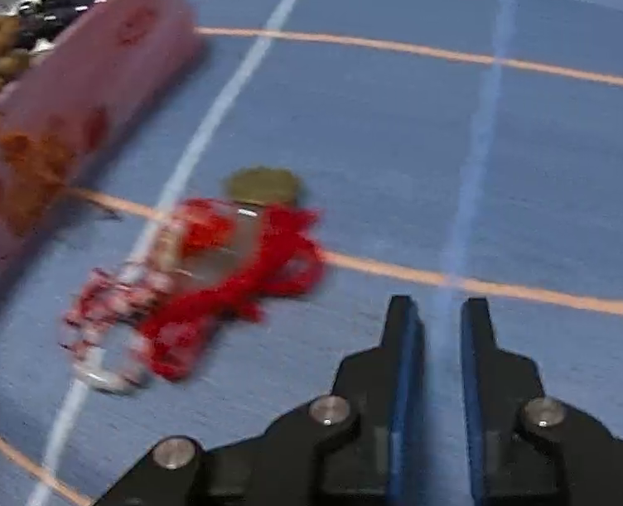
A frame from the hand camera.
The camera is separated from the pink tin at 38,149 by 0.15 m.
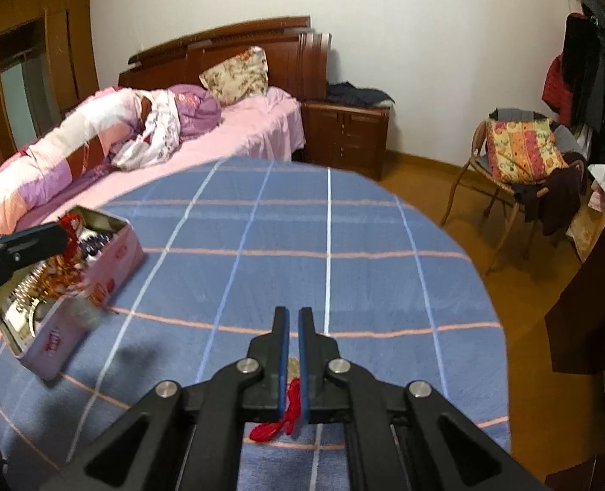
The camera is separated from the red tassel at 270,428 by 0.14 m.
